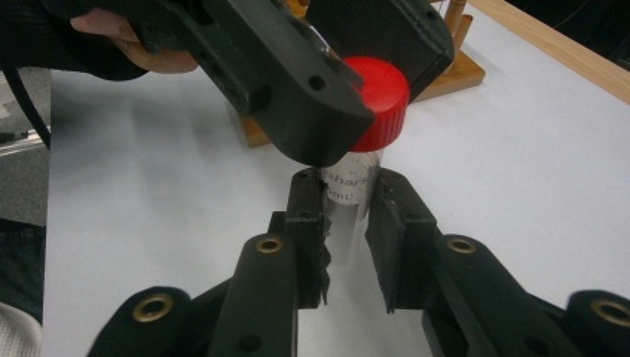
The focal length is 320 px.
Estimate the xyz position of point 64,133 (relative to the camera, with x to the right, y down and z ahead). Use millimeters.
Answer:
(-212, -38, 272)

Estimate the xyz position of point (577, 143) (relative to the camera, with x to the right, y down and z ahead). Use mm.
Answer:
(228, -30, 278)

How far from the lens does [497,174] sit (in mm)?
255

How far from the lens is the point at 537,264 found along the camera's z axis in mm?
210

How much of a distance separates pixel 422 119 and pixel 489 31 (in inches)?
7.77

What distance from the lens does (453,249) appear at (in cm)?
6.9

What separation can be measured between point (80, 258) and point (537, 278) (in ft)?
0.95

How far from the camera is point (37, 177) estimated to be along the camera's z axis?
106.7 cm

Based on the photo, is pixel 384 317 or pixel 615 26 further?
pixel 615 26

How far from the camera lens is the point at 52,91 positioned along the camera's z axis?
1.000 feet

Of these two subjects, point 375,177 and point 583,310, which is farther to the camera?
point 375,177

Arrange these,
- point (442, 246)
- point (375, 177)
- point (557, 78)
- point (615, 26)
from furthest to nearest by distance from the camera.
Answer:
point (615, 26)
point (557, 78)
point (375, 177)
point (442, 246)

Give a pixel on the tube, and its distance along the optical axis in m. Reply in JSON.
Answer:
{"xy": [349, 195], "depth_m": 0.093}

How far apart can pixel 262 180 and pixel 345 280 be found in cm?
9.6

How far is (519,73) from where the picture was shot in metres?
0.34

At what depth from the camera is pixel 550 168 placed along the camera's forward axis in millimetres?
260

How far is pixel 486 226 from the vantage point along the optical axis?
22.6 centimetres

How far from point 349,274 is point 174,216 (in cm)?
12.7
